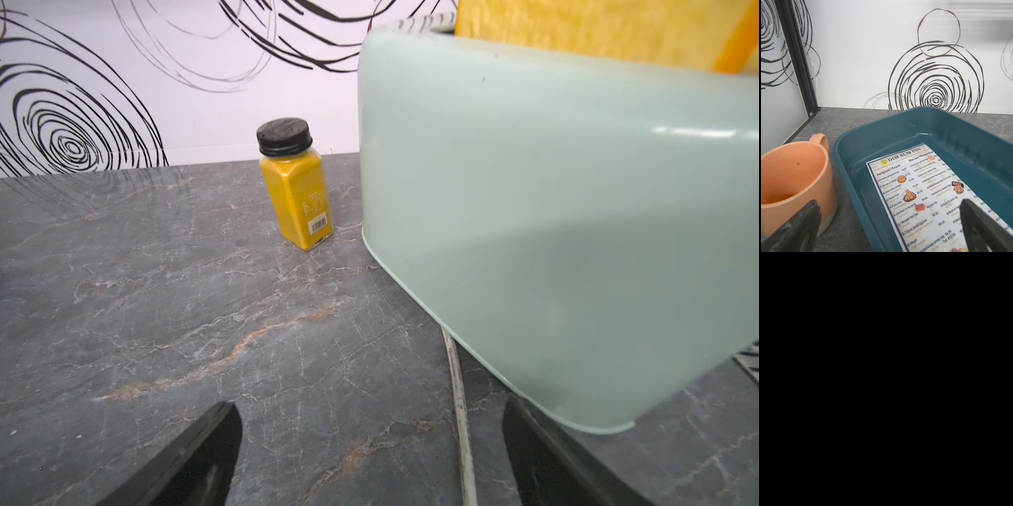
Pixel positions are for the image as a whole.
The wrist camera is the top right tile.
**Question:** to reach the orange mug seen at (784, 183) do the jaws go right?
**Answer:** No

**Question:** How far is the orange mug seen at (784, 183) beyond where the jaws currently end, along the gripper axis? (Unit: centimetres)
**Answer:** Roughly 8.8 centimetres ahead of the tips.

